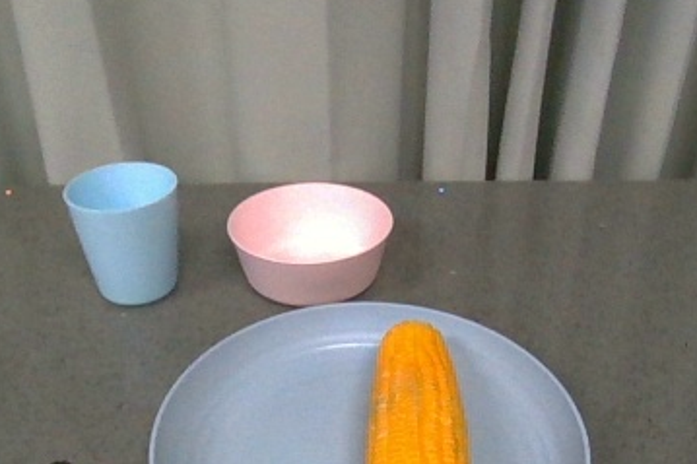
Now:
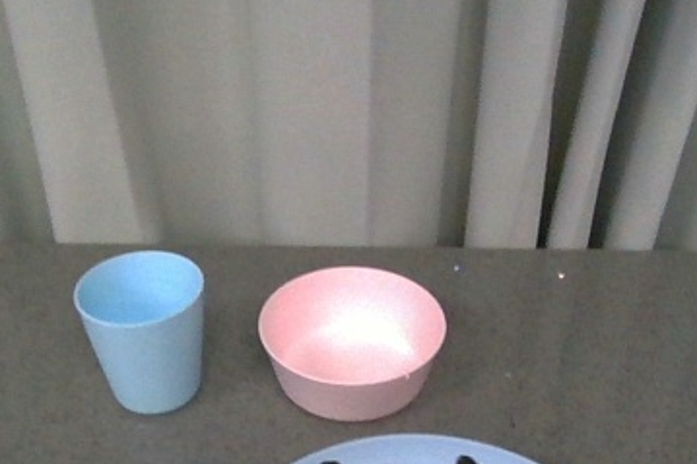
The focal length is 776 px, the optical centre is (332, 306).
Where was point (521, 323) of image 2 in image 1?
[467, 235]
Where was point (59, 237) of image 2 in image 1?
[51, 180]
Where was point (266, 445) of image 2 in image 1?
[234, 325]
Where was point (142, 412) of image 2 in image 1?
[125, 303]
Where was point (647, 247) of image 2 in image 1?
[586, 177]
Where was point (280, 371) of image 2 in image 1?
[243, 259]
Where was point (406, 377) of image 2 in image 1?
[354, 259]
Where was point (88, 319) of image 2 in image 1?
[74, 208]
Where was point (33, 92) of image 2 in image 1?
[27, 39]
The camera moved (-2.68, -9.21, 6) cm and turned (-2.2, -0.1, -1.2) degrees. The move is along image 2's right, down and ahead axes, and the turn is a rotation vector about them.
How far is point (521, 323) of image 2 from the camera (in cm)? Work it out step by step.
In image 1: (467, 235)
Lens distortion: small
With the camera's turn undone = (467, 235) rotated by (2.2, 0.1, 1.2) degrees = (471, 208)
Parallax in y = 208 - 323 = -115 px
Pixels from centre = 208 - 306 = -98 px
Depth = (focal length * move down - pixels from centre * move ahead) / parallax = (776 * (-9.21) - (-98) * 6) / (-115) = (-7146.96 - (-588)) / (-115) = -6558.96 / (-115) = 57.0 cm
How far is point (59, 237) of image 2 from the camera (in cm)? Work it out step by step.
In image 1: (51, 180)
Lens distortion: small
With the camera's turn undone = (51, 180) rotated by (2.2, 0.1, 1.2) degrees = (54, 143)
Parallax in y = 143 - 237 = -94 px
Pixels from centre = 143 - 306 = -163 px
Depth = (focal length * move down - pixels from centre * move ahead) / parallax = (776 * (-9.21) - (-163) * 6) / (-94) = (-7146.96 - (-978)) / (-94) = -6168.96 / (-94) = 65.6 cm
